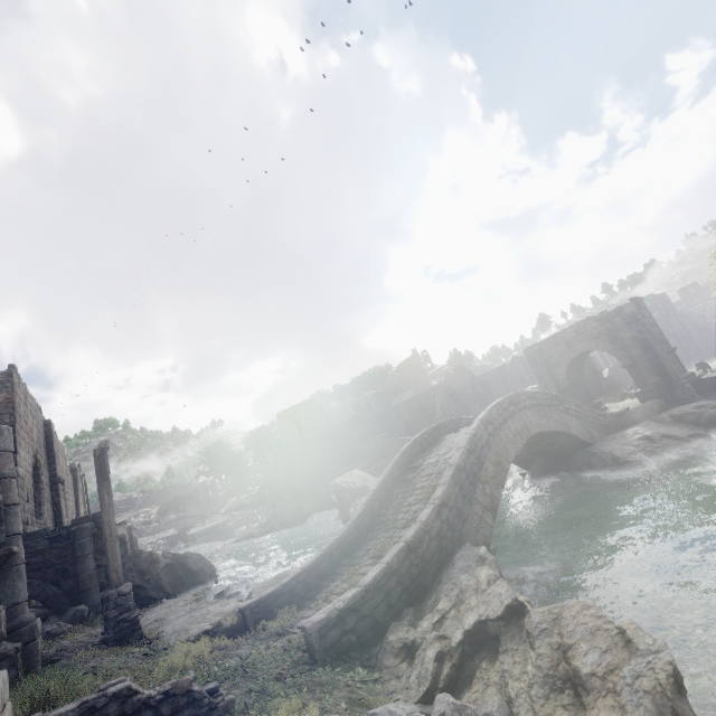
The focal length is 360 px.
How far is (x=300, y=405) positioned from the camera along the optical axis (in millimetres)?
49812

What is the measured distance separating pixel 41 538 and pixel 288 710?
1142 centimetres

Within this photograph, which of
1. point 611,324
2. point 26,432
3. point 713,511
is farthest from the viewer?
point 611,324

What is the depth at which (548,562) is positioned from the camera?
8.97 meters

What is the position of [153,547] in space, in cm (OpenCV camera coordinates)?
(-2730, 2536, 4788)

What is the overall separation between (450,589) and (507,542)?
7.85 m

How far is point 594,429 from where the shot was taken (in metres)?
16.0

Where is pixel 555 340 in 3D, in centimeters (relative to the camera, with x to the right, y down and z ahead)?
(1416, -124, 2567)

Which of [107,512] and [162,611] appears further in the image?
[162,611]

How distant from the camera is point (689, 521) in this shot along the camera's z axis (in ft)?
35.3

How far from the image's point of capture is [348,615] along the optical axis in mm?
6969

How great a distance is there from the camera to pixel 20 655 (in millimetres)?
6887

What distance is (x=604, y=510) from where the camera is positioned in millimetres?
13703

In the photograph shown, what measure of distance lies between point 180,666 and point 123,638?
3.32 m

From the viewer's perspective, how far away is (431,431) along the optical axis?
51.3 ft

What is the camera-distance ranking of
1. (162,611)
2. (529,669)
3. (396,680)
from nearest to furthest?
(529,669) < (396,680) < (162,611)

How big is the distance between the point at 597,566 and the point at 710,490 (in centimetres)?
612

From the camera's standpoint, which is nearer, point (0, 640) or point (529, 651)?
point (529, 651)

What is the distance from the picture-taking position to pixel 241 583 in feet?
52.6

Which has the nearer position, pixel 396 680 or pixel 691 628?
pixel 396 680

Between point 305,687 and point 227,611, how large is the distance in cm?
562

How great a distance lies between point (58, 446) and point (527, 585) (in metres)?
28.4

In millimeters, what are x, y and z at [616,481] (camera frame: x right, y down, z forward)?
(10060, 4802, 13906)
